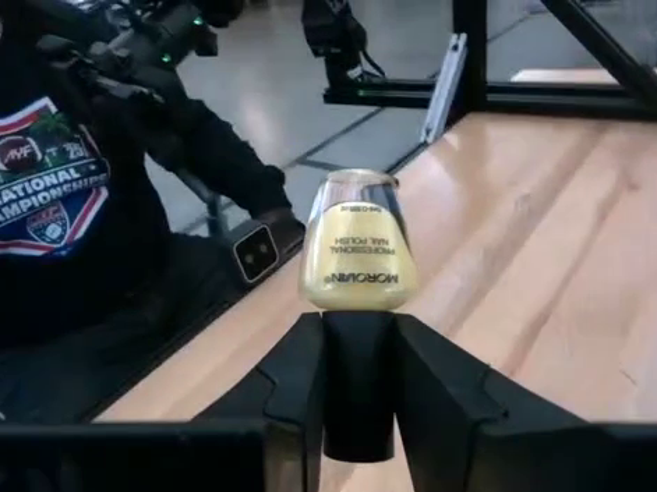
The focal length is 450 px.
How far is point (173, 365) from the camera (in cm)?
37.2
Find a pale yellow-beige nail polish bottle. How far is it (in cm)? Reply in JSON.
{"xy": [350, 254], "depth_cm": 9.8}
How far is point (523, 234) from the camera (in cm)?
40.4
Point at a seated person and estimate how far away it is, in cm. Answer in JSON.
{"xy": [27, 209], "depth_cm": 46.9}
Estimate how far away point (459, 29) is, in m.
0.60
